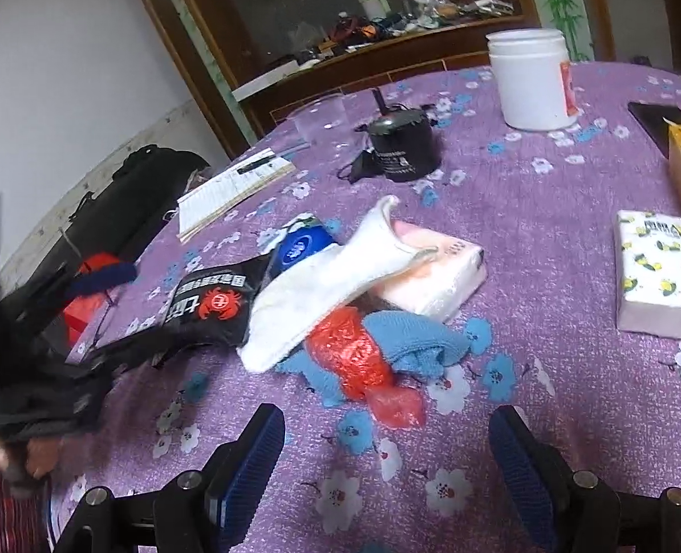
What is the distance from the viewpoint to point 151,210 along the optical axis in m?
1.277

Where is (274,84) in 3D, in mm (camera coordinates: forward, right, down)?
(1308, -296, -815)

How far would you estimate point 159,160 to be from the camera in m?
1.338

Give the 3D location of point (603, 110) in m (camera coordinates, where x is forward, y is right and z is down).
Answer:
(0.291, 0.294, -0.209)

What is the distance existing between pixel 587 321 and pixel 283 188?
0.370m

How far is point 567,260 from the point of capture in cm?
16.7

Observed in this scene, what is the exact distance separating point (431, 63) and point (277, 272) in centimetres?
111.8

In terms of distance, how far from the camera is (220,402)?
198mm

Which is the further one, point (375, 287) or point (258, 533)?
point (375, 287)

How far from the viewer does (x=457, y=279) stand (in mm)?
165

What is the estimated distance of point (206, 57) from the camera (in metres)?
1.420

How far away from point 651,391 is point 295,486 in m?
0.163

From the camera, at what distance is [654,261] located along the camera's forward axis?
11.2cm

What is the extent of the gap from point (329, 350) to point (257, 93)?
1.528 metres

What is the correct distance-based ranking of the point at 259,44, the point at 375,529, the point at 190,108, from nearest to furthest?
the point at 375,529
the point at 259,44
the point at 190,108

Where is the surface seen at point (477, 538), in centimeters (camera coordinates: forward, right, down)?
(9.1, 4.6, 9.2)

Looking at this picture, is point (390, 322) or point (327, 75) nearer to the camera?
point (390, 322)

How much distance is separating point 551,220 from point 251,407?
0.217m

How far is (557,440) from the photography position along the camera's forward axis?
104mm

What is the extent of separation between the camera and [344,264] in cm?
18.5

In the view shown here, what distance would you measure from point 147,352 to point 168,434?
2.99 inches

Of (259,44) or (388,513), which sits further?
(259,44)

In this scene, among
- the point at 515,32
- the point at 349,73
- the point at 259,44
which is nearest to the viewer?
the point at 515,32
